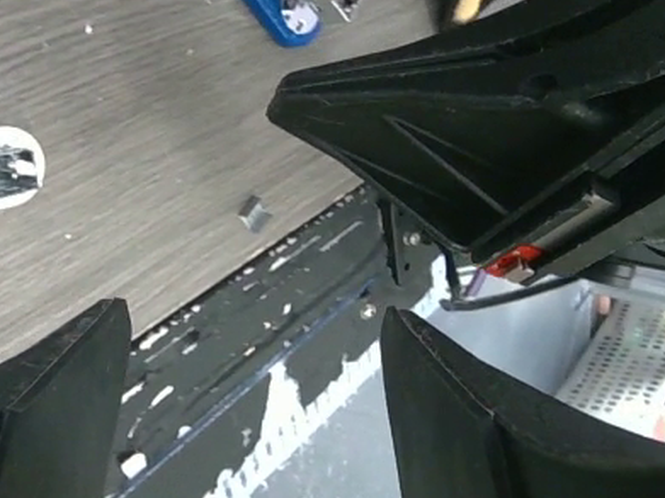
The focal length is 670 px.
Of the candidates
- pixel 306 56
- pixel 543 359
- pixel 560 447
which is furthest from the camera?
pixel 543 359

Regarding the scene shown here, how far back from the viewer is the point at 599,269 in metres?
0.416

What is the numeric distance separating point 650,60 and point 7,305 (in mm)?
215

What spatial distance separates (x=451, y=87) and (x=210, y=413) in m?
0.213

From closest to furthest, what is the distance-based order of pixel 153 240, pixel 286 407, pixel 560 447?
pixel 560 447, pixel 153 240, pixel 286 407

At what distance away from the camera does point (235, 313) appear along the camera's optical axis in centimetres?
33.3

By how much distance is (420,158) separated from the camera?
0.211 m

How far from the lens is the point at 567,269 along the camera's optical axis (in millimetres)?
214

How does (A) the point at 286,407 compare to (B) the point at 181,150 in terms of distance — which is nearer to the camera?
(B) the point at 181,150

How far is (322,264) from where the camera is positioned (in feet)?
1.257

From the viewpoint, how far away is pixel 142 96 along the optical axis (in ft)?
0.856

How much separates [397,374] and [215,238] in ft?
0.634

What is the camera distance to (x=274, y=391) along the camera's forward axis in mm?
369

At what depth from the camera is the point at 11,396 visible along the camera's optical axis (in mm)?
86

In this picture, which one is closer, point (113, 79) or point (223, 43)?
point (113, 79)

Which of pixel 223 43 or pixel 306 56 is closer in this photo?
pixel 223 43

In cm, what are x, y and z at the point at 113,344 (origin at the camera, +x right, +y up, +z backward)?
(-4.4, -1.9, -13.1)

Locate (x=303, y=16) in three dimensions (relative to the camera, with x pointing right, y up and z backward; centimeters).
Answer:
(-1.4, 11.0, -31.4)

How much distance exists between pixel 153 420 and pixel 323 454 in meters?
0.151

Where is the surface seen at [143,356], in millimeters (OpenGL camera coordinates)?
(-84, -48, -290)

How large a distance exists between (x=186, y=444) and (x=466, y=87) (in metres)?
0.221

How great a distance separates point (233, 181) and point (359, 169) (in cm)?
11.0

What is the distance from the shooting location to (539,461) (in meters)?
0.068
